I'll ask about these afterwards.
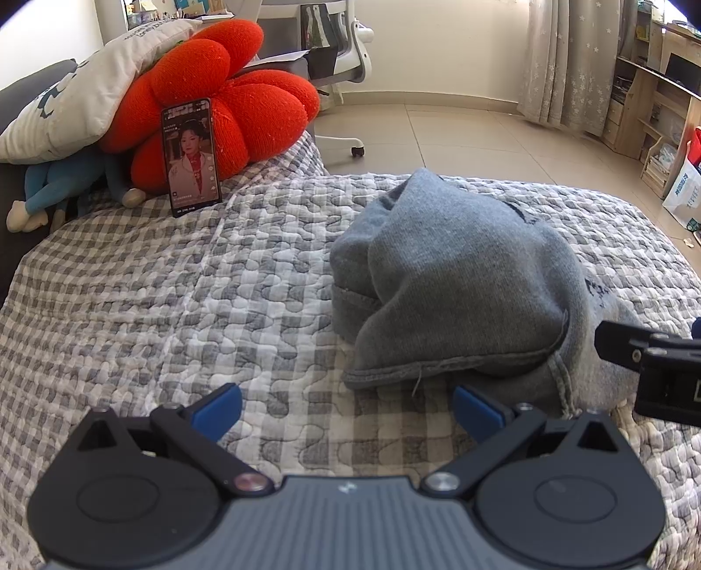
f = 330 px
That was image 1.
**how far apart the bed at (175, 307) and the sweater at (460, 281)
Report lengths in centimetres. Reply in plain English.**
My estimate is 25.8 cm.

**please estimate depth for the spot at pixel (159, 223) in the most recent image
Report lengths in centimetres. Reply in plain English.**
The camera is 38.6 cm from the spot at pixel (159, 223) in the most recent image.

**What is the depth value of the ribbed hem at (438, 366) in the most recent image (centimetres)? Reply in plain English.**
It's 16.7 cm away.

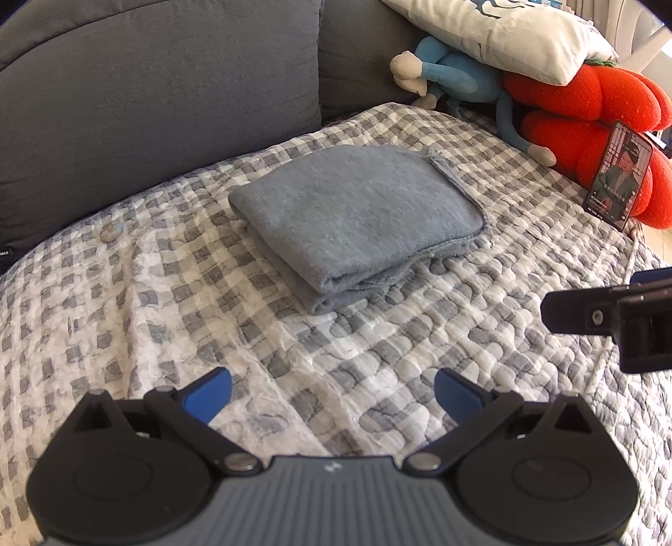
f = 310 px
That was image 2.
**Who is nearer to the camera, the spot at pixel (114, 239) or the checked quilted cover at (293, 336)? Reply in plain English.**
The checked quilted cover at (293, 336), by the look of it.

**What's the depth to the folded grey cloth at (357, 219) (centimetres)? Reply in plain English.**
Estimated at 21.5 cm.

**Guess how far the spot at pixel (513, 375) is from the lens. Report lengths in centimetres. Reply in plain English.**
Estimated at 17.9 cm.

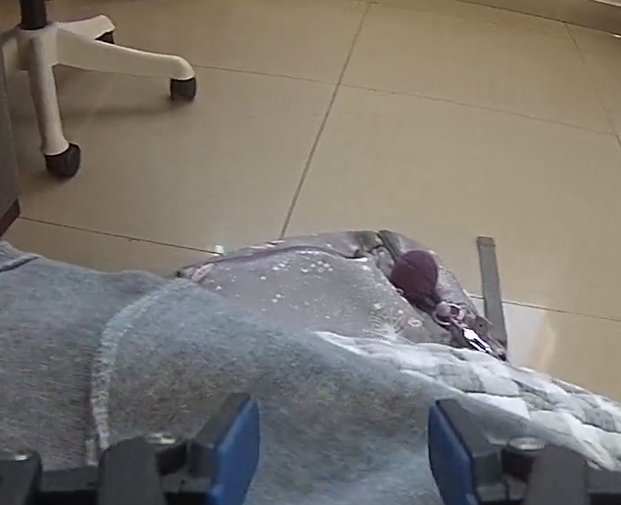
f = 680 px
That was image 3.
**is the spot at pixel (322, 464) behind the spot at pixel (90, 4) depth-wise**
no

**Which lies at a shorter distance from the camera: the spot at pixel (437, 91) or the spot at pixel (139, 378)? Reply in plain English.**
The spot at pixel (139, 378) is closer to the camera.

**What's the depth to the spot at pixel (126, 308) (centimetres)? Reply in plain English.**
I'd say 24.8 cm.

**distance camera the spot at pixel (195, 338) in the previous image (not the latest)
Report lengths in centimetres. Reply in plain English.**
About 21.0 cm.

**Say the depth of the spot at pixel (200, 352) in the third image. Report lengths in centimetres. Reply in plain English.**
The spot at pixel (200, 352) in the third image sits about 22.7 cm away.

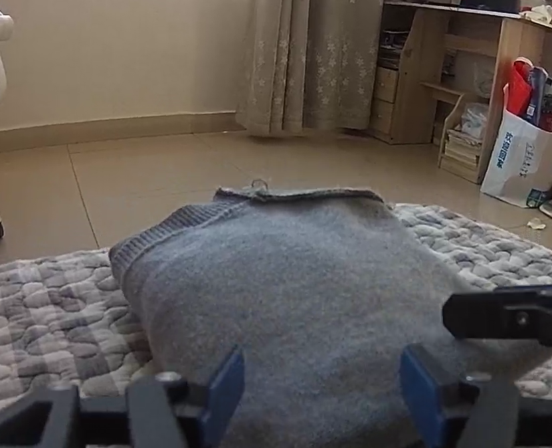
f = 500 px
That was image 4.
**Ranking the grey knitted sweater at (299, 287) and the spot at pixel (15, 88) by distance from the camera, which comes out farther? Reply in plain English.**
The spot at pixel (15, 88) is the farther one.

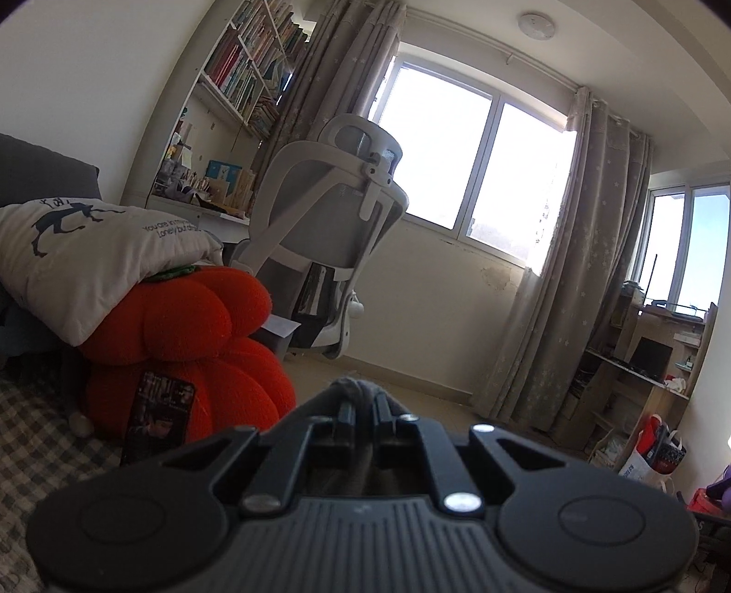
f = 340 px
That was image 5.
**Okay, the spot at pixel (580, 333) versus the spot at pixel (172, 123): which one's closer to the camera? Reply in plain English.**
The spot at pixel (172, 123) is nearer.

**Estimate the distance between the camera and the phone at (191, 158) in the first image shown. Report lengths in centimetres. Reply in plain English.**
The depth is 37.0 cm.

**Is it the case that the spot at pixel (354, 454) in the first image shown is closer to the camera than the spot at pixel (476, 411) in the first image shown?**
no

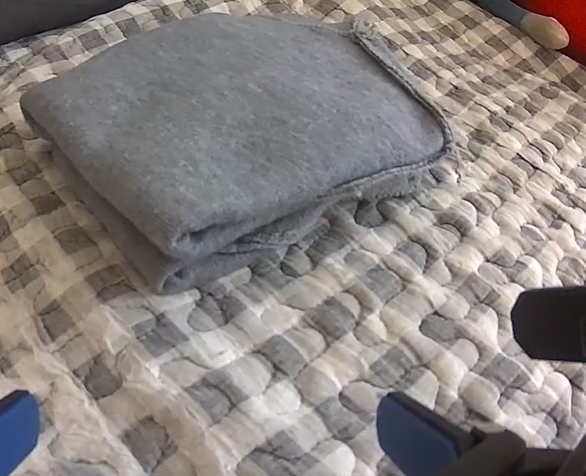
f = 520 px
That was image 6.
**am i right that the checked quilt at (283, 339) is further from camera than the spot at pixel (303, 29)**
no

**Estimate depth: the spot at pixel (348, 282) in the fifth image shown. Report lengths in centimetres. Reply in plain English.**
Close to 115.0 cm.

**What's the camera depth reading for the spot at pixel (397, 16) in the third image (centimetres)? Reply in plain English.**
That's 171.9 cm.

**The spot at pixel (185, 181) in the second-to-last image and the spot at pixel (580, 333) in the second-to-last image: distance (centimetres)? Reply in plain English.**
Best guess: 245.1 cm.

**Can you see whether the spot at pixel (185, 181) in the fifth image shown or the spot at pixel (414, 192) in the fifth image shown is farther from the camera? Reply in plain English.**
Probably the spot at pixel (414, 192) in the fifth image shown.

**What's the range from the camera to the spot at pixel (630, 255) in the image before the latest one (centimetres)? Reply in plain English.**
Around 208.3 cm.

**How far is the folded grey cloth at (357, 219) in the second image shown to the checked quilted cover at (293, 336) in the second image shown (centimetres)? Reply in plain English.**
Approximately 9.2 cm.

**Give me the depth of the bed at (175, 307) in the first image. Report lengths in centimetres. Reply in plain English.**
The camera is 28.8 cm from the bed at (175, 307) in the first image.

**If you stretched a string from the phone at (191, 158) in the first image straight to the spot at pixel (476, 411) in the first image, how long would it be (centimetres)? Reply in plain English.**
It comes to 43.5 cm.

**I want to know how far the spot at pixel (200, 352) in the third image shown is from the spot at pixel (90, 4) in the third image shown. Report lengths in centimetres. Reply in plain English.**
Approximately 167.1 cm.

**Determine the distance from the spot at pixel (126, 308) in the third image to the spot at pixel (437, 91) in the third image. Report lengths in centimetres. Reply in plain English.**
~123.2 cm

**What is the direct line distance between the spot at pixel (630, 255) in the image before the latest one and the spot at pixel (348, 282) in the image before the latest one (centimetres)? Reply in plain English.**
The distance is about 232.8 cm.

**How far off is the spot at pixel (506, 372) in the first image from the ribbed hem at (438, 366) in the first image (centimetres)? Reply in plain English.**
My estimate is 3.9 cm.

